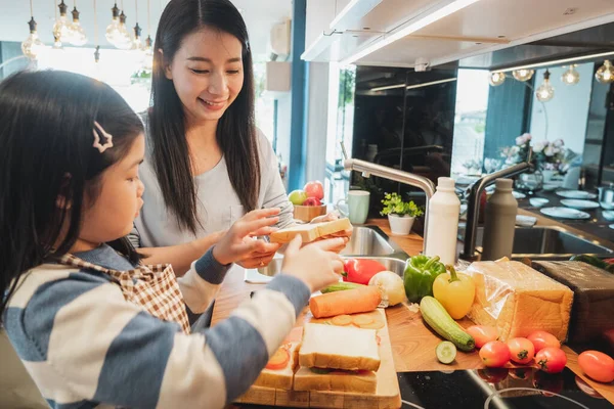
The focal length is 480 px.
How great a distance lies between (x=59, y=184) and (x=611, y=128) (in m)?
2.02

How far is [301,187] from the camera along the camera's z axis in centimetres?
416

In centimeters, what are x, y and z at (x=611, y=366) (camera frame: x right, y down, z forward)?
(61, 33, 97)

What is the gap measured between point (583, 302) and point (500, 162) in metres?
1.50

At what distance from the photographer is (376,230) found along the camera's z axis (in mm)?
2291

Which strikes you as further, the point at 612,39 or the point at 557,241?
the point at 557,241

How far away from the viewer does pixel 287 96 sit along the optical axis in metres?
4.43

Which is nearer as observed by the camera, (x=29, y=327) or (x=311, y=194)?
(x=29, y=327)

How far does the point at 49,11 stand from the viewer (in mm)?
5586

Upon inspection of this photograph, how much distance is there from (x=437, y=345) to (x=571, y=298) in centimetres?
33

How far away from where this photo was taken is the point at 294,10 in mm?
3895

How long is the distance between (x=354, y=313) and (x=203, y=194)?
1.80 feet

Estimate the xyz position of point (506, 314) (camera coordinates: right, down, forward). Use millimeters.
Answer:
(468, 259, 1126)

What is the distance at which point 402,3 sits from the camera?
1.01 metres

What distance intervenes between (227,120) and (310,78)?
2374 mm

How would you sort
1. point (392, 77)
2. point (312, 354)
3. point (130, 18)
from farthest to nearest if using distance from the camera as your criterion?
point (130, 18) → point (392, 77) → point (312, 354)

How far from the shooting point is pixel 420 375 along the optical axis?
98cm

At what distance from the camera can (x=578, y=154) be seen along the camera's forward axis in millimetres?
2180

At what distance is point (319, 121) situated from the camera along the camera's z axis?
3.73 m

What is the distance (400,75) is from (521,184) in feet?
2.81

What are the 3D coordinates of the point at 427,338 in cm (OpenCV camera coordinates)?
(29, 33, 116)

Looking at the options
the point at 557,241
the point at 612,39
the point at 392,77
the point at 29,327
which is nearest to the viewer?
the point at 29,327

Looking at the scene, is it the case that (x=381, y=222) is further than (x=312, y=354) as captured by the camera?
Yes
